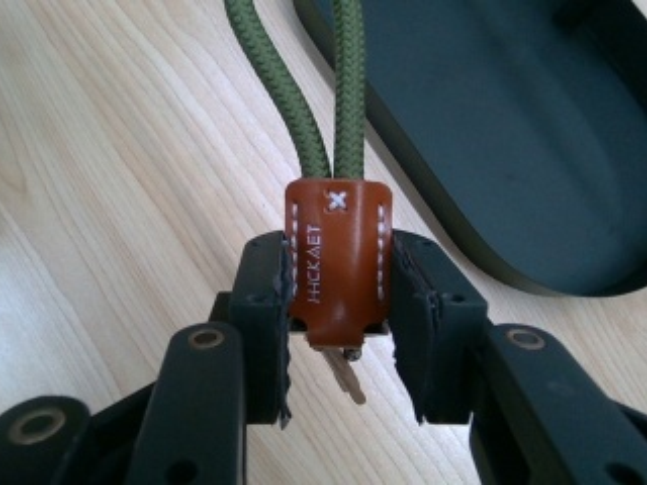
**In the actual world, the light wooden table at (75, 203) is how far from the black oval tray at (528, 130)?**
26.4 cm.

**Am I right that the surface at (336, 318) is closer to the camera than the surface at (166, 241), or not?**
Yes.

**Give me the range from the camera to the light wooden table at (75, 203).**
23.4 cm.

